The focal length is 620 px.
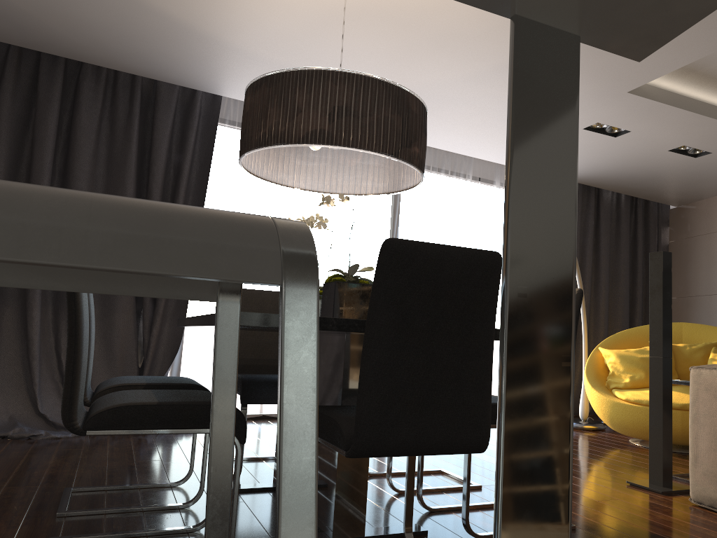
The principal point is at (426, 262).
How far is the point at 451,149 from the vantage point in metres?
5.73

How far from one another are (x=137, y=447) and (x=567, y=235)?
12.6 ft

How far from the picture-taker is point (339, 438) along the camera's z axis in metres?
1.63

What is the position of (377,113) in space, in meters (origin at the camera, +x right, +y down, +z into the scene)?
(-0.19, -0.58, 2.39)

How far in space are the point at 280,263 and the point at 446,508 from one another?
238cm

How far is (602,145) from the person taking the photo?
213 inches

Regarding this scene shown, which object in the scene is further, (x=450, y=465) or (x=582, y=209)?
(x=582, y=209)

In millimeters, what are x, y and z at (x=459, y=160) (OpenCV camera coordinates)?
(351, -1067, 6438)

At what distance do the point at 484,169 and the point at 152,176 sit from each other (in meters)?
3.36

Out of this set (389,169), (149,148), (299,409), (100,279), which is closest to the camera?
(299,409)

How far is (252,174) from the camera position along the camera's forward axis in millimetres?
2786

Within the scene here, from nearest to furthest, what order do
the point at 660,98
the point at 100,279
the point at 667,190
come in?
the point at 100,279 → the point at 660,98 → the point at 667,190

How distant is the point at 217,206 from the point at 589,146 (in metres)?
3.25

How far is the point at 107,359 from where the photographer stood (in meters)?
4.43

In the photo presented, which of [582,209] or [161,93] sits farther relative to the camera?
[582,209]

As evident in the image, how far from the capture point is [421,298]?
163 centimetres

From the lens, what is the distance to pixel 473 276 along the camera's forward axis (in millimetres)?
1687

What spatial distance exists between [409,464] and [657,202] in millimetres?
6052

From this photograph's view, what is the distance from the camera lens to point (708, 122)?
4.77 metres

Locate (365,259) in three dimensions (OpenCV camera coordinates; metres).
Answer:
(-0.57, -0.03, 5.74)

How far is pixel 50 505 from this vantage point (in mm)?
2400

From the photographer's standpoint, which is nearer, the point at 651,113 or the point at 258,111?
the point at 258,111

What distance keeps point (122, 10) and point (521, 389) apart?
3.89m
